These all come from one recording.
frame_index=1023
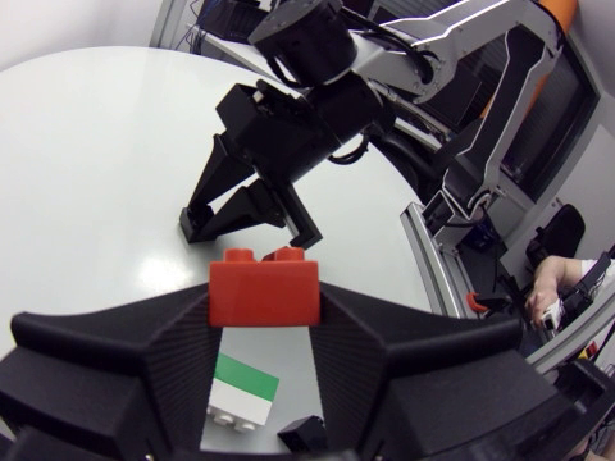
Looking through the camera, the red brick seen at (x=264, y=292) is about 8.2 centimeters away.
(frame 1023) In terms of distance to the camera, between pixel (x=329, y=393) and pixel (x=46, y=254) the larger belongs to pixel (x=46, y=254).
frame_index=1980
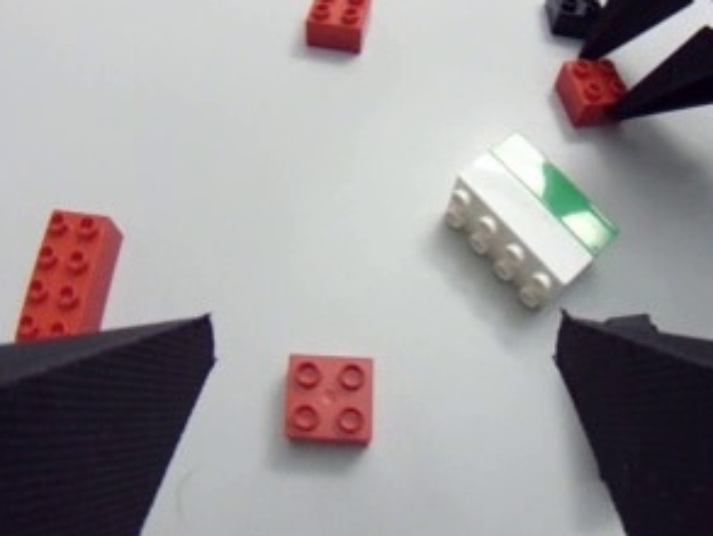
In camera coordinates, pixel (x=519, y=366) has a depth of 22.3 centimeters.
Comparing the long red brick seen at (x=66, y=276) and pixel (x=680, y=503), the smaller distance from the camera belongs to pixel (x=680, y=503).
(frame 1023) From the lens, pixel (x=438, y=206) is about 45.3 centimeters away.
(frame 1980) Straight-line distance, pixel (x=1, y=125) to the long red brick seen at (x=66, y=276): 12.8 centimeters.
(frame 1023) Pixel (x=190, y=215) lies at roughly 26.5 centimeters from the camera.
